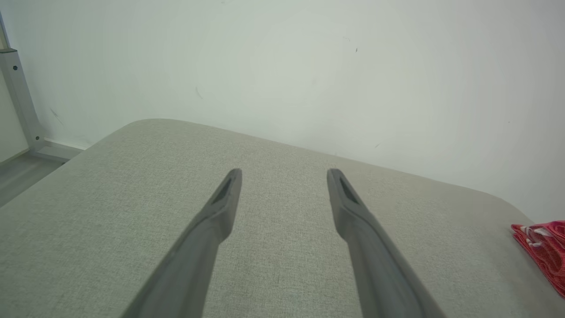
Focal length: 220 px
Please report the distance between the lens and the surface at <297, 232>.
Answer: 27.7 centimeters.
